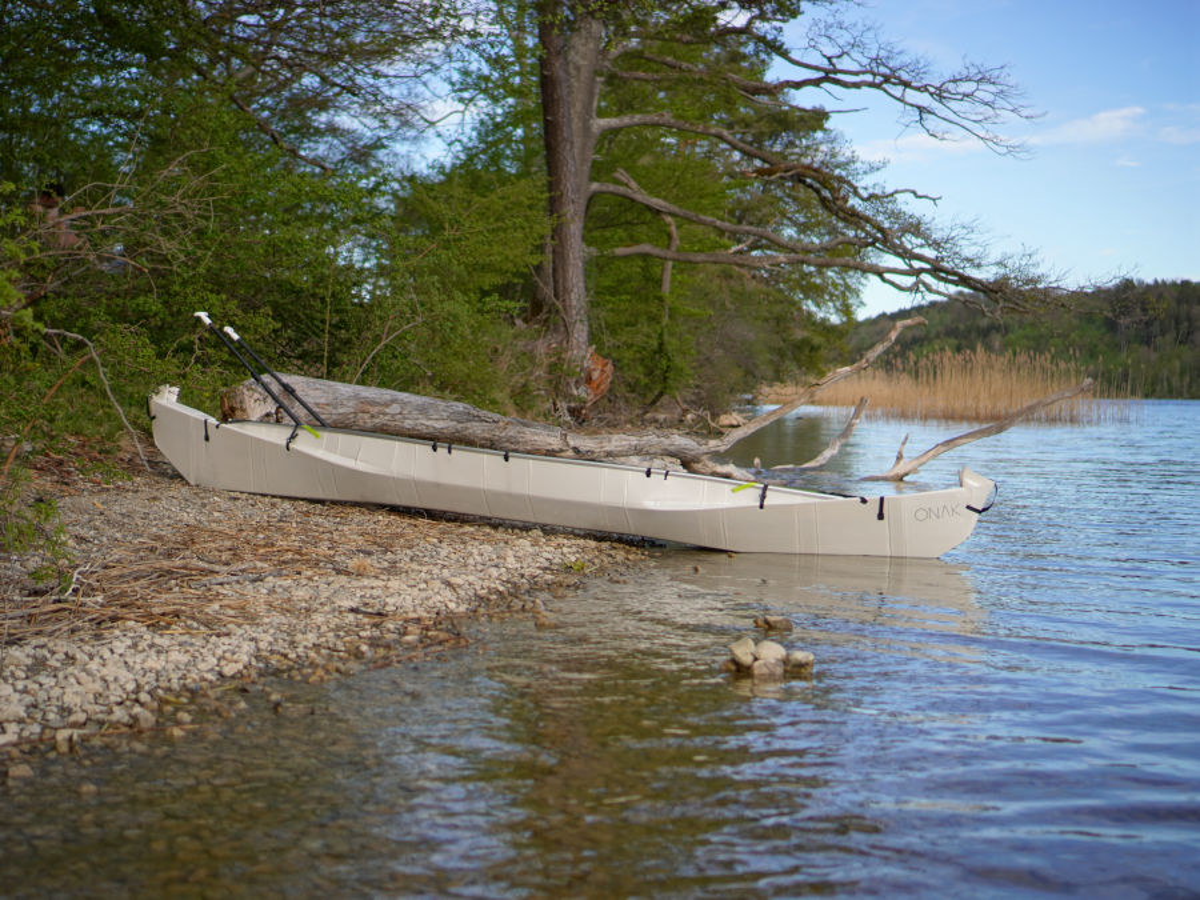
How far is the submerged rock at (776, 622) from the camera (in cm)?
564.5
